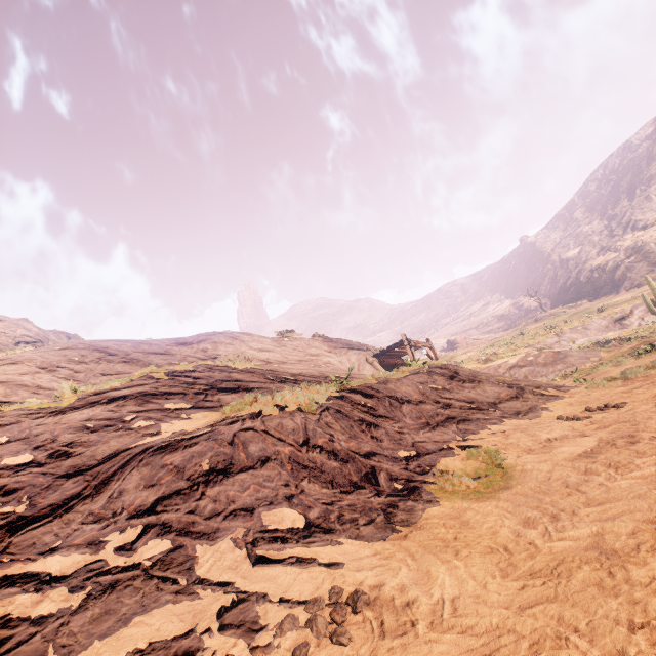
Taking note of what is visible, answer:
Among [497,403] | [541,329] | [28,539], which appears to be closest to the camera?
[28,539]

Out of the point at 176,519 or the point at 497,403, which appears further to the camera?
the point at 497,403

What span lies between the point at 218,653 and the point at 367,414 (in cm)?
496

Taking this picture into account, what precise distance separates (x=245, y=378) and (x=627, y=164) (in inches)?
4159

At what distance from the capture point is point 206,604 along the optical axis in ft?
8.51

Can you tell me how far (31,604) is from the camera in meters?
2.75

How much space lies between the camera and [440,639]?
2.10 metres

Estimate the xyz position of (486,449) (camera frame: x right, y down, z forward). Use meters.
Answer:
(2.55, 1.96, 5.29)

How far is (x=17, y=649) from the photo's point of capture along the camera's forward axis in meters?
2.34

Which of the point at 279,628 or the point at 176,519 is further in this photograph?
the point at 176,519

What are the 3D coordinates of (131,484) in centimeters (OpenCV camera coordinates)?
(-252, 201, 421)

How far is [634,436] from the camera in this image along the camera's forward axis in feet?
15.7

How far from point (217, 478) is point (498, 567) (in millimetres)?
3156

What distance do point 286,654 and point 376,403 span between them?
536 centimetres

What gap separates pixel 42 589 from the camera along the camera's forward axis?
2875mm

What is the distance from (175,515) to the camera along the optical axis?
3717mm

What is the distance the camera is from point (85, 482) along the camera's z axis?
14.8 ft

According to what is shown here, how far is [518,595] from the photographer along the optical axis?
92.8 inches

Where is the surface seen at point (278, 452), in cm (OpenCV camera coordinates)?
(-70, 176, 463)

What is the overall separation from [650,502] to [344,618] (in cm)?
289

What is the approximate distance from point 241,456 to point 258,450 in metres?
0.25

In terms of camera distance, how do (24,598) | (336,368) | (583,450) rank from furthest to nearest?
(336,368), (583,450), (24,598)
